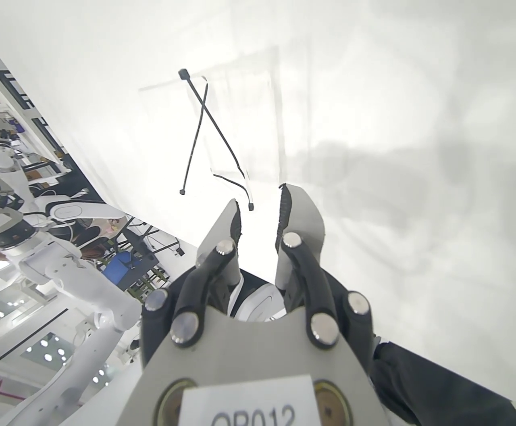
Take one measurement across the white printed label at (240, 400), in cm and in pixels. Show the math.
True size ≈ 3.2 cm
Edges: (182, 400), (315, 400)
Apparent size = 315 − 182 = 133 px
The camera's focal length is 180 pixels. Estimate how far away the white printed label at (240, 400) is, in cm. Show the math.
Distance = focal length × true size ÷ apparent size = 180 × 3.2 ÷ 133 = 4.3 cm
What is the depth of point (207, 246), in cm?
9.4
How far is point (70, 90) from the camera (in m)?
0.300
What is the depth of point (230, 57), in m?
0.129
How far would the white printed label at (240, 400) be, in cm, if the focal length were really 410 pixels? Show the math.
Distance = focal length × true size ÷ apparent size = 410 × 3.2 ÷ 133 = 9.9 cm
